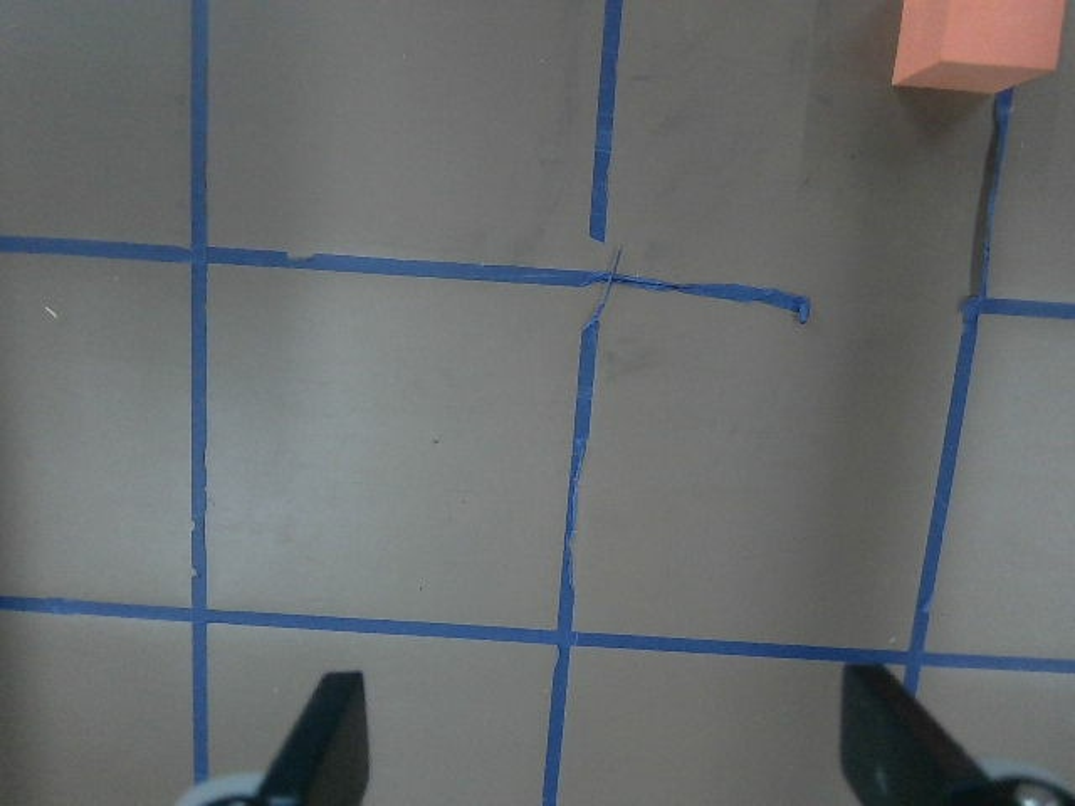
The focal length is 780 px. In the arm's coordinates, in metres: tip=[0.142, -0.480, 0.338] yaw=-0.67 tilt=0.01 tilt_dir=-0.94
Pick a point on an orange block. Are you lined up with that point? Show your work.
Orange block: pixel (976, 46)
Spot straight below the gripper: (561, 440)
Error right in the image ~ 0.220 m
Error up in the image ~ 0.215 m
Image right, in the arm's axes = (cos(yaw), sin(yaw)) = (cos(-0.67), sin(-0.67)) = (0.784, -0.621)
Image up, in the arm's axes = (-sin(yaw), cos(yaw)) = (0.621, 0.784)
Move = error right * image right + error up * image up = 0.220 * (0.784, -0.621) + 0.215 * (0.621, 0.784) = (0.306, 0.032) m
Target = tip + move = (0.142, -0.480) + (0.306, 0.032) = (0.448, -0.448) m
Length of the move = sqrt(0.306**2 + 0.032**2) = 0.308 m
Lined up (within 0.02 m)? 0.308 >= 0.02, so no
